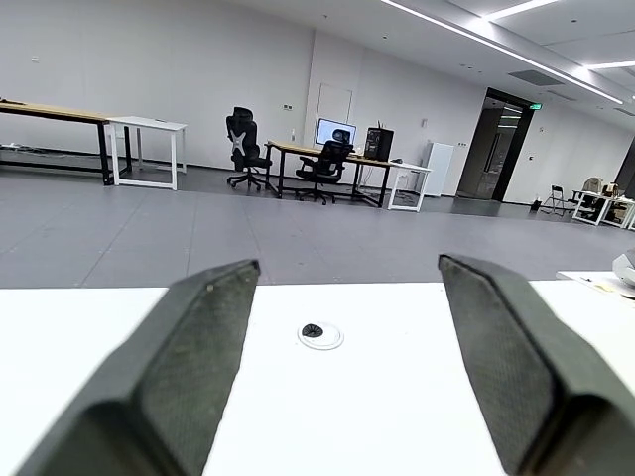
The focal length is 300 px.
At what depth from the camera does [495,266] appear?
0.250ft

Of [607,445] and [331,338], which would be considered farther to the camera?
[331,338]

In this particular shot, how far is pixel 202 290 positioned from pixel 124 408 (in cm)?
2.6

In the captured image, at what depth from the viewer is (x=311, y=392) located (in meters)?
0.324

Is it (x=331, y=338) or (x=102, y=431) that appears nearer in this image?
(x=102, y=431)

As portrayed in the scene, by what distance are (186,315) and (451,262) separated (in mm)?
72

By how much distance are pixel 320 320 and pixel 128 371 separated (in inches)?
15.86

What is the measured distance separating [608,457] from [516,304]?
0.091ft

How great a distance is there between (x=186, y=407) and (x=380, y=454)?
265 millimetres

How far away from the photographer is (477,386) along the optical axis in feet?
0.242

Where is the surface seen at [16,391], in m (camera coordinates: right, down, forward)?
(-0.289, 0.125, 0.268)

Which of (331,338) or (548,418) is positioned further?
(331,338)

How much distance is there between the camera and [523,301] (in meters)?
0.063

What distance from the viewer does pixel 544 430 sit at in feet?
0.163

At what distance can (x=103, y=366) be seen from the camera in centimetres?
5.5

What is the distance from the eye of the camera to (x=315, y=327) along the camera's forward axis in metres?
0.429

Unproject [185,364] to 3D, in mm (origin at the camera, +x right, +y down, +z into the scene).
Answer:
(-31, 23, 62)

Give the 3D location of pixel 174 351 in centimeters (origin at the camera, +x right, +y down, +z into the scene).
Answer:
(-3.1, 1.9, 5.8)

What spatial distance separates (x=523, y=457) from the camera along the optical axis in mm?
56

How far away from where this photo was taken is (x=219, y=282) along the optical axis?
0.245 ft
